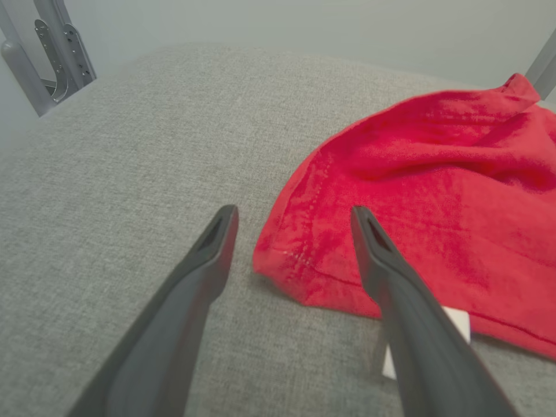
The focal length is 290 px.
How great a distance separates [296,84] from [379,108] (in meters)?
0.07

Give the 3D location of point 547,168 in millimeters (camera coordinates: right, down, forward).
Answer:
(146, -21, 144)

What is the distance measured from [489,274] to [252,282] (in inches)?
3.79

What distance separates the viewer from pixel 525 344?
10.1 cm

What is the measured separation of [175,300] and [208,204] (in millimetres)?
80

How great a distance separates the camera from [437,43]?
49.1 centimetres

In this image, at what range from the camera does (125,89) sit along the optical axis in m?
0.23

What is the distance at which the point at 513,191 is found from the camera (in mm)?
129

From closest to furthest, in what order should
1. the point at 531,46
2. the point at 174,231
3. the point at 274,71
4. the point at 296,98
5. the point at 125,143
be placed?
1. the point at 174,231
2. the point at 125,143
3. the point at 296,98
4. the point at 274,71
5. the point at 531,46

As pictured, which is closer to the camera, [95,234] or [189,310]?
[189,310]

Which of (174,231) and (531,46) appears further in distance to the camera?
(531,46)

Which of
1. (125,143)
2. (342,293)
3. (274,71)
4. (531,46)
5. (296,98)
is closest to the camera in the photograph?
(342,293)

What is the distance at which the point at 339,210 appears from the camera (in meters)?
0.13

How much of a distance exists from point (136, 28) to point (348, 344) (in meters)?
0.74

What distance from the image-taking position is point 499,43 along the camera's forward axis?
0.47m

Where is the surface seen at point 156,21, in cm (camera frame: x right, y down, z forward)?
(-25.5, -39.0, 57.4)

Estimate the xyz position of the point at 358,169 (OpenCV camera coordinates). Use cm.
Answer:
(4.1, -2.0, 14.2)

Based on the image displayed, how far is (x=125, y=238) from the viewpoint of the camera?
13.2cm

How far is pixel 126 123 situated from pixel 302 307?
0.17 meters

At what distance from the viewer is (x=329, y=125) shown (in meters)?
0.19

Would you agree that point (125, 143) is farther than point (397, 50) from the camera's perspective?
No

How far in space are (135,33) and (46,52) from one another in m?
0.24

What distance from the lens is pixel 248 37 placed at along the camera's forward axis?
0.56m
